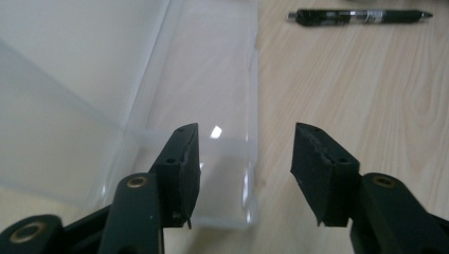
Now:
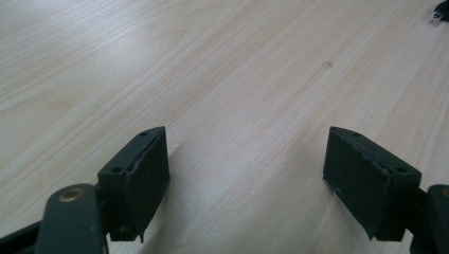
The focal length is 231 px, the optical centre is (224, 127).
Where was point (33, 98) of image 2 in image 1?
out of view
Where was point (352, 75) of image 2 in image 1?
[285, 194]
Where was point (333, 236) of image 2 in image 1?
out of view
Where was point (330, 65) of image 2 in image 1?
[264, 183]
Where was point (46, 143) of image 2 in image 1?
out of view
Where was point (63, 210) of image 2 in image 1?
on the gripper
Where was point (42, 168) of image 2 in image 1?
out of view
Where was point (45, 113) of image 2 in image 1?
out of view
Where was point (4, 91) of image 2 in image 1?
out of view
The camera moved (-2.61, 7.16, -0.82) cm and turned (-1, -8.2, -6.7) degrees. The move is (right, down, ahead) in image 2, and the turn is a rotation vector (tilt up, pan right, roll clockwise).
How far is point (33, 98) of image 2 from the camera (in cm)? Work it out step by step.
Same point in image 1: out of view, so can't triangulate
Depth by eye ≈ 12.6 cm
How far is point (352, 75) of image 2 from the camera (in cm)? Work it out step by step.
Same point in image 1: (285, 194)
Lens distortion: small
Without the rotation = (285, 194) rotated by (1, 8.2, 6.7) degrees = (313, 202)
Parallax in y = 202 − 75 = 127 px
Pixels from centre = 202 − 127 = 75 px
Depth = (focal length × move down − pixels from centre × move ahead) ÷ parallax = (231 × 7.16 − 75 × (-0.82)) ÷ 127 = (1653.96 − (-61.5)) ÷ 127 = 1715.46 ÷ 127 = 13.5 cm
